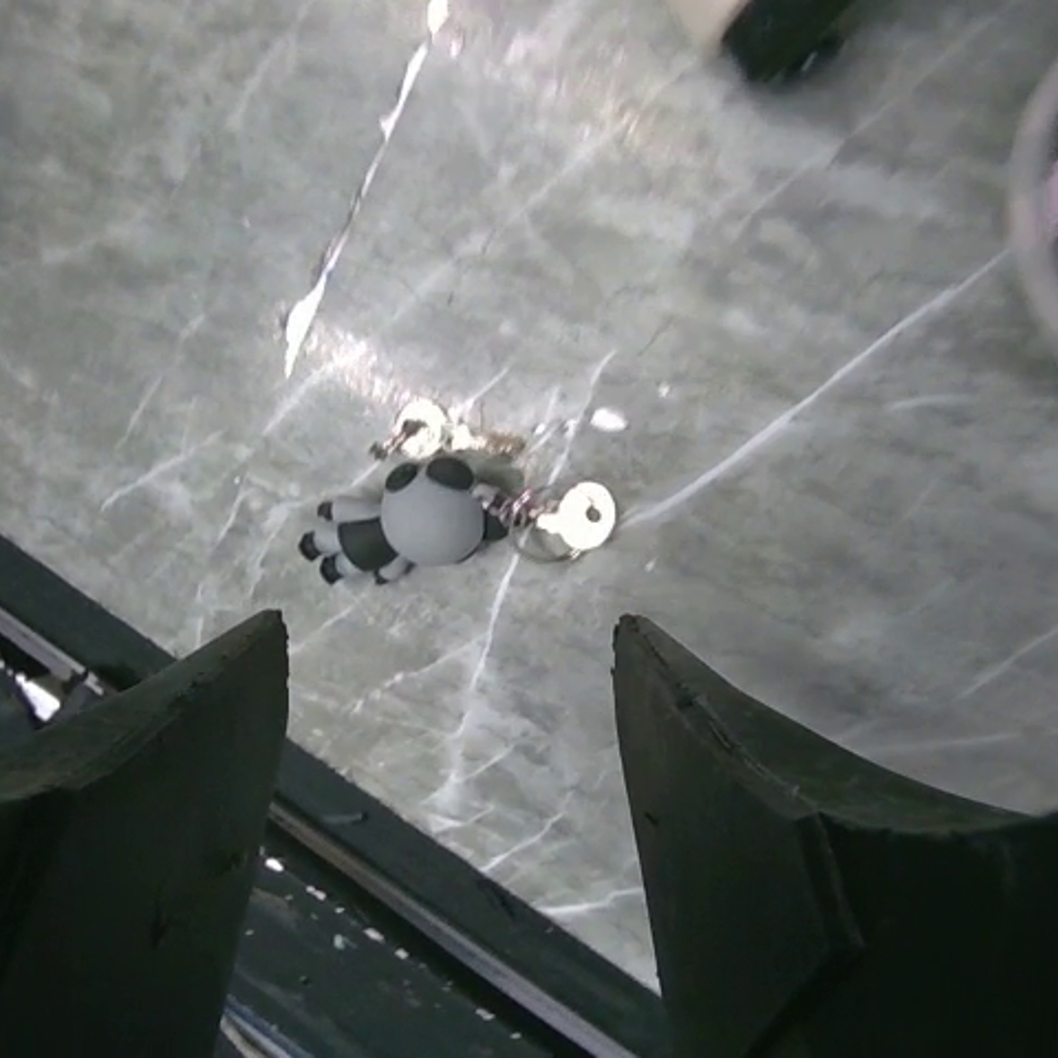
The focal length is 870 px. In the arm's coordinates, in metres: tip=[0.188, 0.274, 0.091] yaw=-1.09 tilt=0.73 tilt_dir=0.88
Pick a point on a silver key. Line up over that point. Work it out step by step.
Silver key: pixel (580, 519)
Spot straight below the gripper: (569, 533)
Gap right in the image ≈ 0.003 m
Gap up in the image ≈ 0.004 m
Image right, in the arm's axes = (cos(yaw), sin(yaw)) = (cos(-1.09), sin(-1.09)) = (0.462, -0.887)
Image up, in the arm's axes = (-sin(yaw), cos(yaw)) = (0.887, 0.462)
Move = gap right × image right + gap up × image up = 0.003 × (0.462, -0.887) + 0.004 × (0.887, 0.462) = (0.005, -0.001) m
New position = tip + move = (0.188, 0.274) + (0.005, -0.001) = (0.193, 0.273) m
Length of the move = √(0.005² + (-0.001)²) = 0.005 m
Lined up before the move (within 0.02 m)? 0.005 < 0.02, so yes
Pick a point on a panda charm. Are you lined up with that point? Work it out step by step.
Panda charm: pixel (413, 514)
Spot straight below the gripper: (569, 533)
Gap right in the image ≈ -0.034 m
Gap up in the image ≈ 0.006 m
Image right, in the arm's axes = (cos(yaw), sin(yaw)) = (cos(-1.09), sin(-1.09)) = (0.462, -0.887)
Image up, in the arm's axes = (-sin(yaw), cos(yaw)) = (0.887, 0.462)
Move = gap right × image right + gap up × image up = -0.034 × (0.462, -0.887) + 0.006 × (0.887, 0.462) = (-0.010, 0.033) m
New position = tip + move = (0.188, 0.274) + (-0.010, 0.033) = (0.178, 0.307) m
Length of the move = √((-0.010)² + 0.033²) = 0.034 m
Lined up (within 0.02 m)? 0.034 ≥ 0.02, so no
